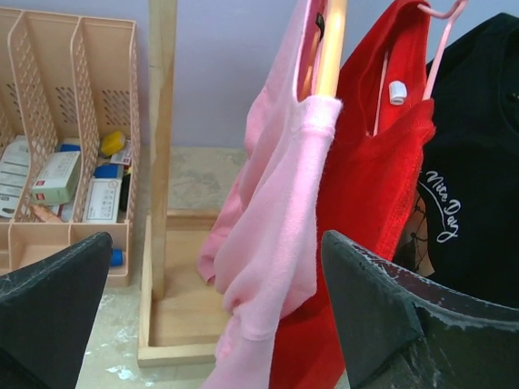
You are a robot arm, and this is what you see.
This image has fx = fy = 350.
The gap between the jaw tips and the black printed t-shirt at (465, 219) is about 13.3 inches.
